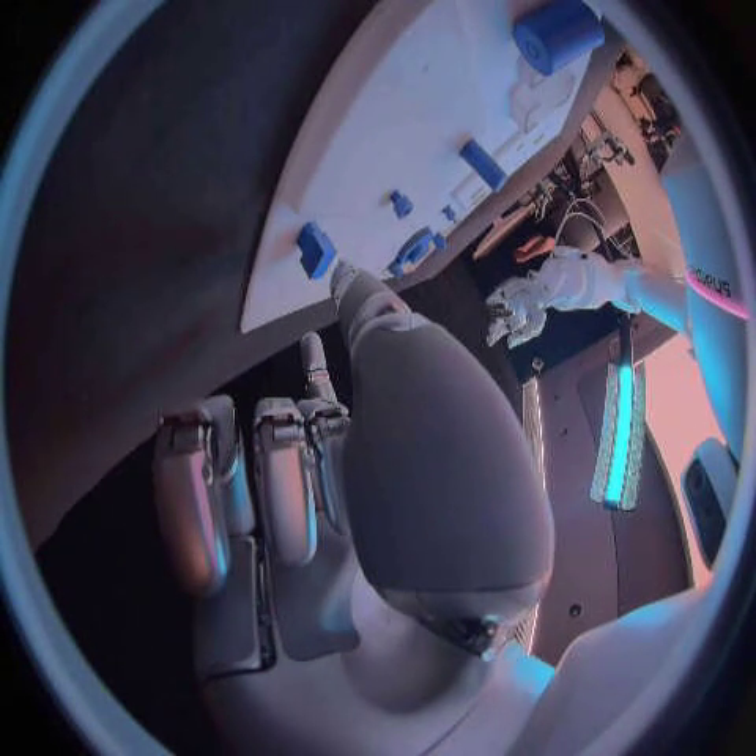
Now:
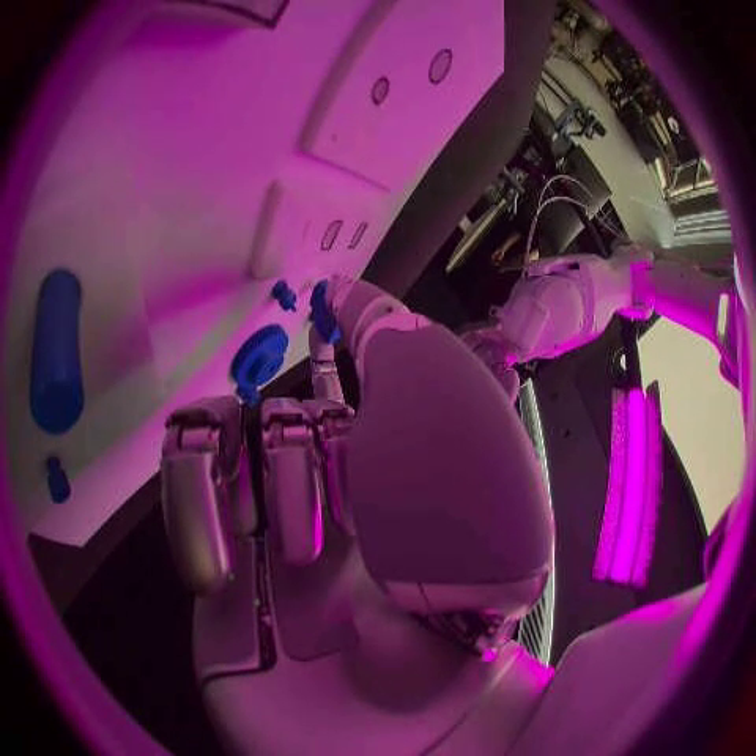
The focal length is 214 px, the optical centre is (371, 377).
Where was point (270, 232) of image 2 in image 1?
[469, 182]
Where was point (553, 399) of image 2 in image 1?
[555, 399]
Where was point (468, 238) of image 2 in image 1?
[497, 231]
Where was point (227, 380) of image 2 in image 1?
[395, 252]
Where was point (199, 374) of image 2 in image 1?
[402, 233]
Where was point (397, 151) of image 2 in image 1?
[507, 167]
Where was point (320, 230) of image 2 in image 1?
[473, 191]
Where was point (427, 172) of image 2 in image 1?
[508, 178]
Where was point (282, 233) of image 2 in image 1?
[470, 185]
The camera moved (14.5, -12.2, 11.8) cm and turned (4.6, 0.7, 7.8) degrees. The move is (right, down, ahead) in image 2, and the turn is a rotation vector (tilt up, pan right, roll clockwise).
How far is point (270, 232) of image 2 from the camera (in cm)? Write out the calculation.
Match in image 1: (469, 182)
Lens distortion: too large to triangulate
Depth ≈ 9.8 cm
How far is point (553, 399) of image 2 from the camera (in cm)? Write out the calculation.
Match in image 1: (555, 399)
Lens distortion: too large to triangulate
Depth ≈ 176.6 cm
